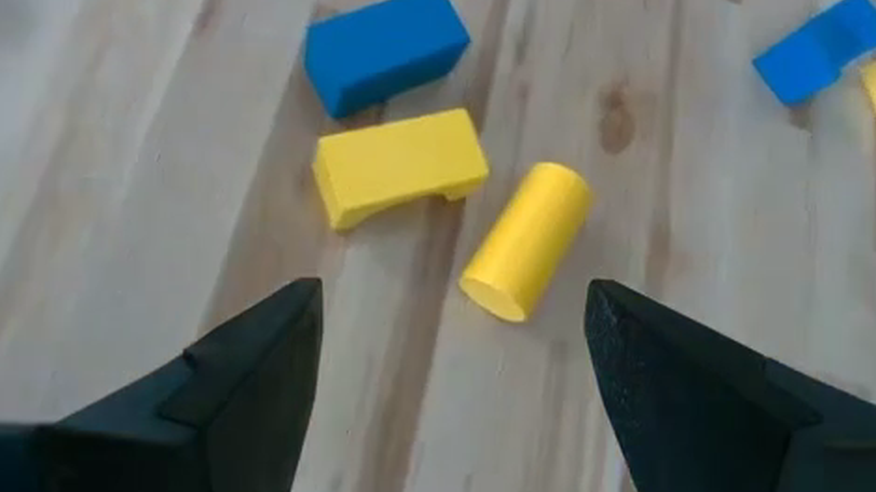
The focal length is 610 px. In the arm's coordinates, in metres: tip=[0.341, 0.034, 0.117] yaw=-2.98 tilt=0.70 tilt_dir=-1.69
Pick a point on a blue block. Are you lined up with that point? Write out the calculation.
Blue block: pixel (384, 47)
Spot straight below the gripper: (362, 361)
Offset right in the image ≈ 0.001 m
Offset up in the image ≈ 0.116 m
Image right, in the arm's axes = (cos(yaw), sin(yaw)) = (cos(-2.98), sin(-2.98)) = (-0.987, -0.161)
Image up, in the arm's axes = (-sin(yaw), cos(yaw)) = (0.161, -0.987)
Move = offset right × image right + offset up × image up = 0.001 × (-0.987, -0.161) + 0.116 × (0.161, -0.987) = (0.018, -0.115) m
Target = tip + move = (0.341, 0.034) + (0.018, -0.115) = (0.359, -0.081) m
Distance to move = √(0.018² + (-0.115)²) = 0.116 m
Lined up (within 0.02 m)? 0.116 ≥ 0.02, so no
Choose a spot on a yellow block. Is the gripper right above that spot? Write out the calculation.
Yellow block: pixel (399, 164)
Spot straight below the gripper: (362, 361)
Offset right in the image ≈ 0.007 m
Offset up in the image ≈ 0.069 m
Image right, in the arm's axes = (cos(yaw), sin(yaw)) = (cos(-2.98), sin(-2.98)) = (-0.987, -0.161)
Image up, in the arm's axes = (-sin(yaw), cos(yaw)) = (0.161, -0.987)
Move = offset right × image right + offset up × image up = 0.007 × (-0.987, -0.161) + 0.069 × (0.161, -0.987) = (0.004, -0.069) m
Target = tip + move = (0.341, 0.034) + (0.004, -0.069) = (0.345, -0.035) m
Distance to move = √(0.004² + (-0.069)²) = 0.069 m
Lined up (within 0.02 m)? 0.069 ≥ 0.02, so no
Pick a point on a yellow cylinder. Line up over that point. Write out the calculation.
Yellow cylinder: pixel (526, 243)
Spot straight below the gripper: (362, 361)
Offset right in the image ≈ 0.058 m
Offset up in the image ≈ 0.042 m
Image right, in the arm's axes = (cos(yaw), sin(yaw)) = (cos(-2.98), sin(-2.98)) = (-0.987, -0.161)
Image up, in the arm's axes = (-sin(yaw), cos(yaw)) = (0.161, -0.987)
Move = offset right × image right + offset up × image up = 0.058 × (-0.987, -0.161) + 0.042 × (0.161, -0.987) = (-0.050, -0.051) m
Target = tip + move = (0.341, 0.034) + (-0.050, -0.051) = (0.291, -0.017) m
Distance to move = √((-0.050)² + (-0.051)²) = 0.071 m
Lined up before the move (within 0.02 m)? 0.071 ≥ 0.02, so no
